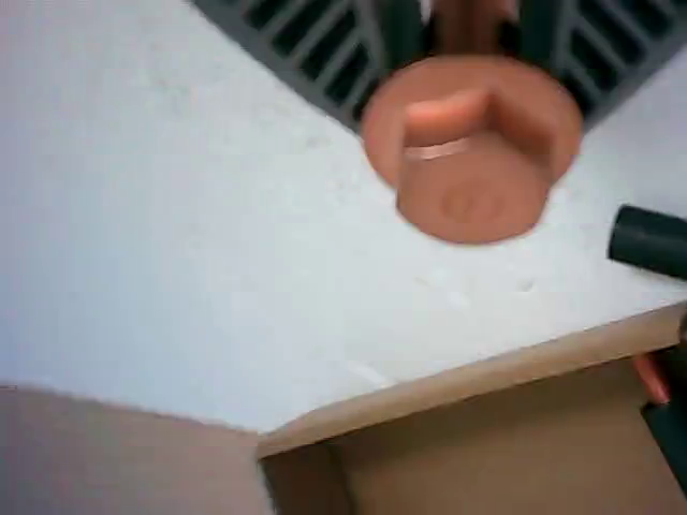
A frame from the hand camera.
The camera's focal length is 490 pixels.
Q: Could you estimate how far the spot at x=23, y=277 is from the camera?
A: 25.3 cm from the camera.
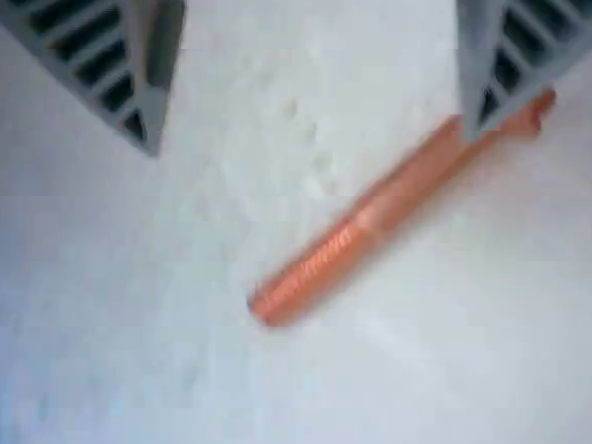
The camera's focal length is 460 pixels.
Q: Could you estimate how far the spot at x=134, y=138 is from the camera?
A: 9.2 cm from the camera.
